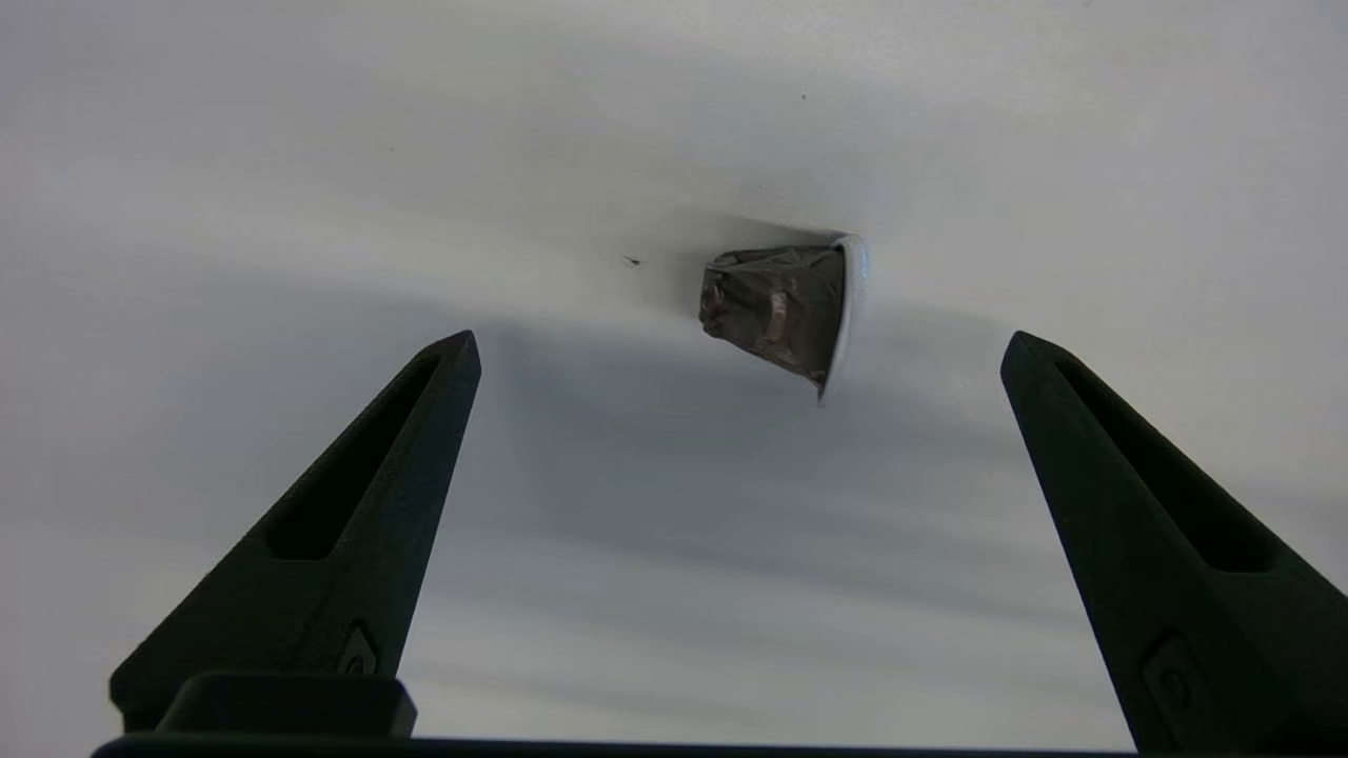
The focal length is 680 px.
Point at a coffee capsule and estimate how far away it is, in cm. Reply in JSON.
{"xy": [779, 310], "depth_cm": 10.7}
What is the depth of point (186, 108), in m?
0.119
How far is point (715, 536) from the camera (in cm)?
16.5
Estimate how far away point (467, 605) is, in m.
0.177
